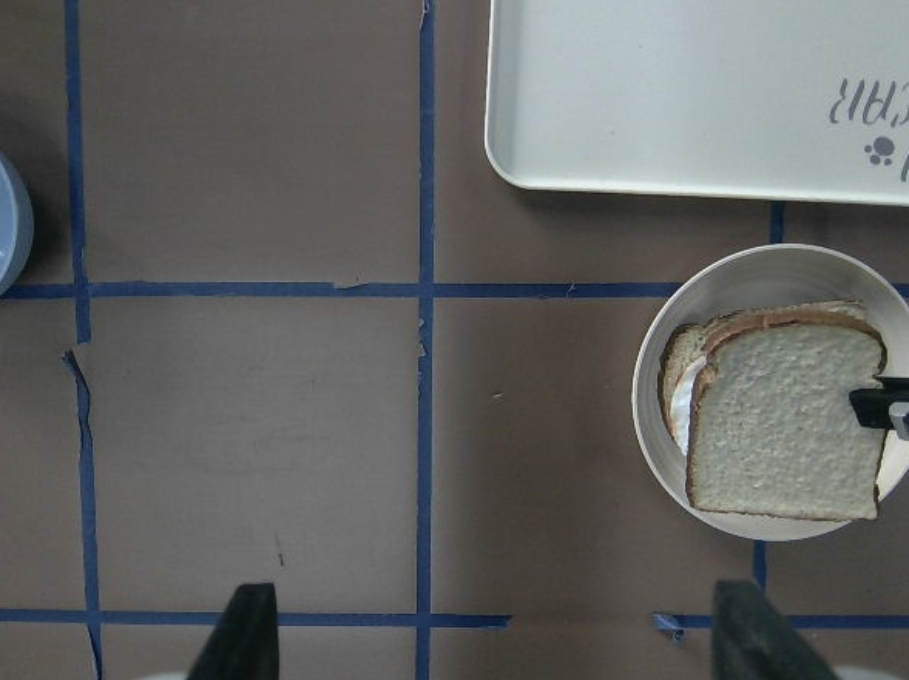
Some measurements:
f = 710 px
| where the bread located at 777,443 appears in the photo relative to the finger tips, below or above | Above |
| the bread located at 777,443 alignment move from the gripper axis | Right 200 millimeters, down 33 millimeters |
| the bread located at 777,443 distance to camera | 441 millimeters |
